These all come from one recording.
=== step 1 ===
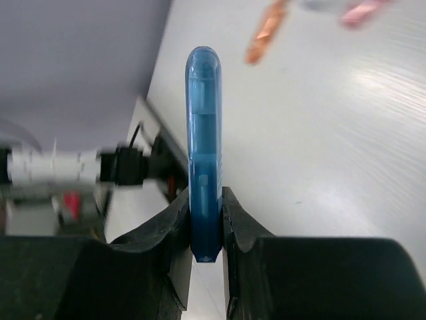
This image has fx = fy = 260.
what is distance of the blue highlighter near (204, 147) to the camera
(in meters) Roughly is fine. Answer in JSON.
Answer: {"estimate_m": 0.09}
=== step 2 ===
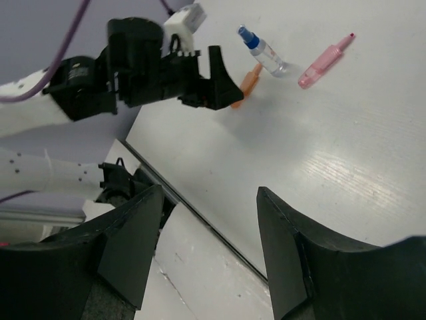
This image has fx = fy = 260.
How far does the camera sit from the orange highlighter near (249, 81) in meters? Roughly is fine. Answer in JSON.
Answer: {"estimate_m": 0.54}
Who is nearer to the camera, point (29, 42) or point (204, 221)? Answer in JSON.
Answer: {"estimate": "point (204, 221)"}
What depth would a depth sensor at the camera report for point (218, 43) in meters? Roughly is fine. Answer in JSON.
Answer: {"estimate_m": 0.65}
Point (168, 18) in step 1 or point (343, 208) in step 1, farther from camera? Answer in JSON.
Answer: {"estimate": "point (168, 18) in step 1"}
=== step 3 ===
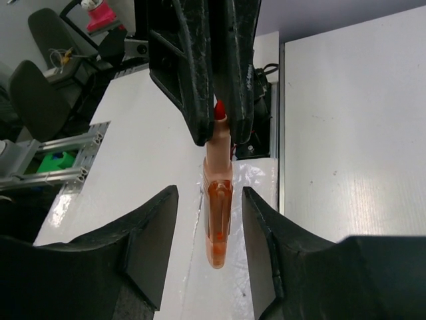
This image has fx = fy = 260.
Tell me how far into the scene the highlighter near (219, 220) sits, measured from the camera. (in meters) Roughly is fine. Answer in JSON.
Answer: {"estimate_m": 0.13}
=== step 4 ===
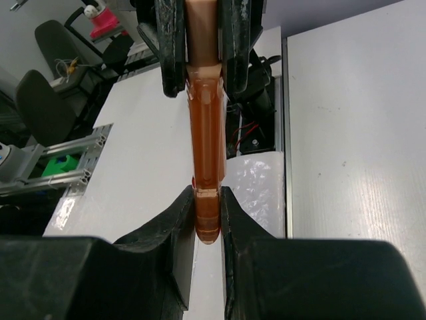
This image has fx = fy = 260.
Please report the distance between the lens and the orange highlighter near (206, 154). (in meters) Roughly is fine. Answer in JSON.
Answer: {"estimate_m": 0.10}
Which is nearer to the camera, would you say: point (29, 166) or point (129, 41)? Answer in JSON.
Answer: {"estimate": "point (29, 166)"}
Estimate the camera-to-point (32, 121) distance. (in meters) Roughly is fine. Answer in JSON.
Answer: {"estimate_m": 1.57}
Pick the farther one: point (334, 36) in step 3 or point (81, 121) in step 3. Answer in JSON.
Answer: {"estimate": "point (81, 121) in step 3"}
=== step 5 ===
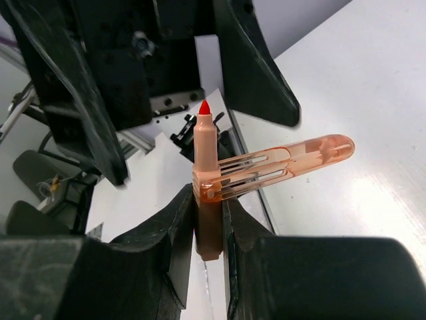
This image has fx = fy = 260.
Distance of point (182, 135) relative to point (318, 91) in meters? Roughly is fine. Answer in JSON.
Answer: {"estimate_m": 0.30}
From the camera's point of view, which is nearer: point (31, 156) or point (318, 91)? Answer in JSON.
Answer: {"estimate": "point (318, 91)"}
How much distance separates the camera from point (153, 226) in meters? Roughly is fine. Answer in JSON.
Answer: {"estimate_m": 0.09}
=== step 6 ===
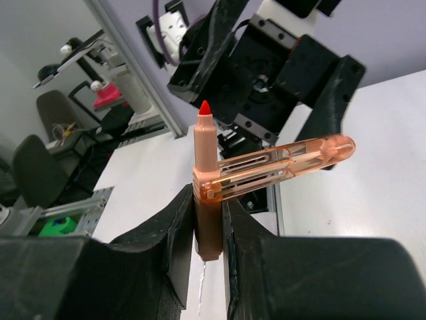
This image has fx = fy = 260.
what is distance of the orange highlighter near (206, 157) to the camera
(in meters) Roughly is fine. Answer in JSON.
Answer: {"estimate_m": 0.12}
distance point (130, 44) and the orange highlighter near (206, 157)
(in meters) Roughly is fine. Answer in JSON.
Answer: {"estimate_m": 0.70}
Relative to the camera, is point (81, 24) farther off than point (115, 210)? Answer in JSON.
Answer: {"estimate": true}
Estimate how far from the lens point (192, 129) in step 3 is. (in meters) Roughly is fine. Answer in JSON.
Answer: {"estimate_m": 0.10}
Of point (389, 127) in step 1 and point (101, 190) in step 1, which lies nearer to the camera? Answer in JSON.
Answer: {"estimate": "point (389, 127) in step 1"}
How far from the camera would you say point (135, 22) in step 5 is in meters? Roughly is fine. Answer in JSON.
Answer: {"estimate_m": 0.17}
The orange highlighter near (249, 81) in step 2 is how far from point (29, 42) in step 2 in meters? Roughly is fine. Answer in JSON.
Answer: {"estimate_m": 0.53}
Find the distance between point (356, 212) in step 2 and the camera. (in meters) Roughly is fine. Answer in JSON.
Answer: {"estimate_m": 0.36}
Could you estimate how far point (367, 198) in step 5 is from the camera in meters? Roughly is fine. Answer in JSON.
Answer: {"estimate_m": 0.38}
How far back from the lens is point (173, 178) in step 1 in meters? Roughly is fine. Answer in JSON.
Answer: {"estimate_m": 0.58}
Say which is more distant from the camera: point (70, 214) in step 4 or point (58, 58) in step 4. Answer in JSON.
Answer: {"estimate": "point (58, 58) in step 4"}
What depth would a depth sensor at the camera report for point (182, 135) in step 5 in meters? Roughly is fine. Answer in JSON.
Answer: {"estimate_m": 0.49}
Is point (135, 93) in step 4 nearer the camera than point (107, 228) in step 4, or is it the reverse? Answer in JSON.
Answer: {"estimate": "point (107, 228) in step 4"}
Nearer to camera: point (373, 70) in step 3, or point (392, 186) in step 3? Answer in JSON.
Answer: {"estimate": "point (392, 186) in step 3"}
